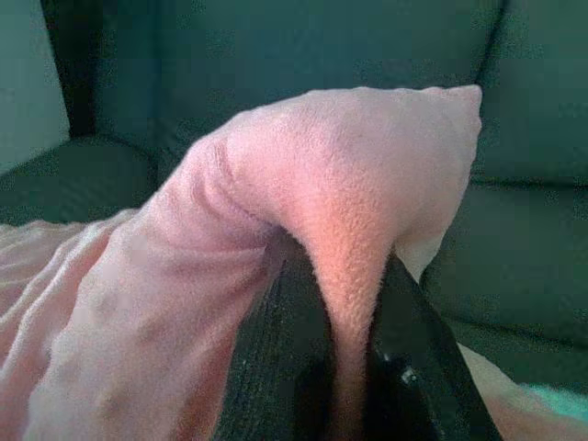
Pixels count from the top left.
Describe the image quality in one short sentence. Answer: The image is somewhat grainy and soft, with dim lighting in the background.
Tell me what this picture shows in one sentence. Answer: A black gripper pinches a fold of soft pink fabric in front of a dark green couch-like surface.
In this picture, how far from the camera is the fabric @ column 353, row 304? Roughly is fine. Answer in a sentence. Answer: In this image, the depth of the fabric @ column 353, row 304 is roughly 0.06m.
How distant is point column 272, row 302 from point column 118, row 335? Roughly is fine. Answer in a sentence. Answer: distance from point column 118, row 335 to point column 272, row 302 is roughly 0.06m
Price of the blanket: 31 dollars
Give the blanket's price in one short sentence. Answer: The blanket's price is 31 dollars.
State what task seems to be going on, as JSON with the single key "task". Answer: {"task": "gripping and lifting a piece of pink cloth"}
